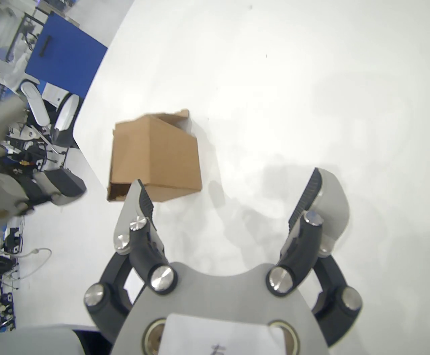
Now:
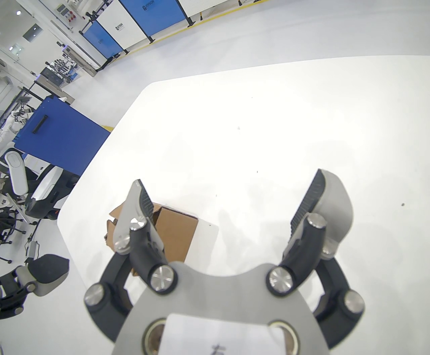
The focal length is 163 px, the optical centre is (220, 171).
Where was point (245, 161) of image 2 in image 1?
[255, 46]
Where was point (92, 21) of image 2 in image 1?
out of view
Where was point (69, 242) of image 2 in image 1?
[84, 151]
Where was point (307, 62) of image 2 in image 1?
out of view
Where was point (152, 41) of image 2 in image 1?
out of view
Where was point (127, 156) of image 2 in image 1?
[128, 63]
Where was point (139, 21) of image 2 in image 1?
out of view
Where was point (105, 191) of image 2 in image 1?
[111, 101]
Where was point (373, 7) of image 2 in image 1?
out of view
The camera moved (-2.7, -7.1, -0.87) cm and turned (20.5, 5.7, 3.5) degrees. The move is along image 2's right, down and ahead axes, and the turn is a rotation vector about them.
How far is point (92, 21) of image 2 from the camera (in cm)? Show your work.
Same point in image 1: out of view, so can't triangulate
Estimated depth: about 366.2 cm
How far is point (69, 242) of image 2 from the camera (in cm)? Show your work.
Same point in image 1: (84, 151)
Lens distortion: too large to triangulate
Estimated depth: about 40.0 cm
